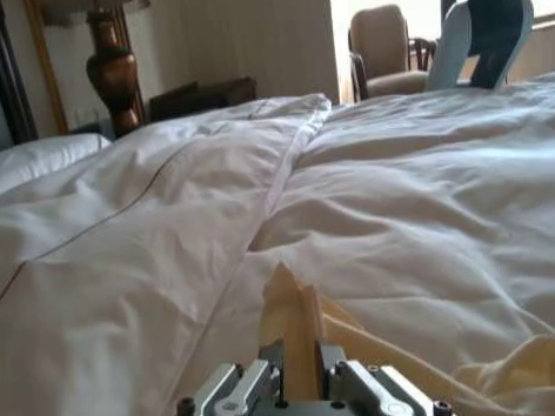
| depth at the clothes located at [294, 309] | 8.9 inches |
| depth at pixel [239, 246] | 17.3 inches |
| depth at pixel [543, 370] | 8.5 inches |
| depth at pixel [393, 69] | 125.3 inches |
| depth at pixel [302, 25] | 113.8 inches |
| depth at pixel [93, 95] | 74.2 inches |
